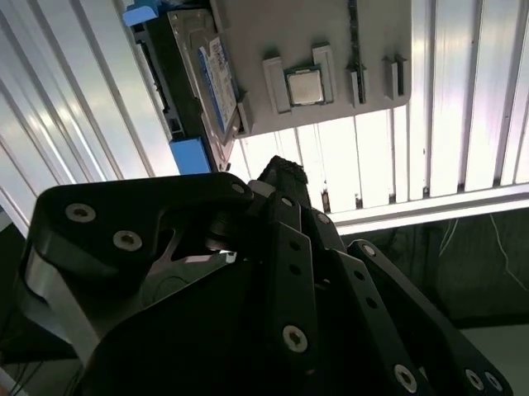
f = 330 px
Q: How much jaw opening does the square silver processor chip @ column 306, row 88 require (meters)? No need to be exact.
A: 0.03 meters
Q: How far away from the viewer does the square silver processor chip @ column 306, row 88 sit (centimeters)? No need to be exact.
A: 32 centimeters
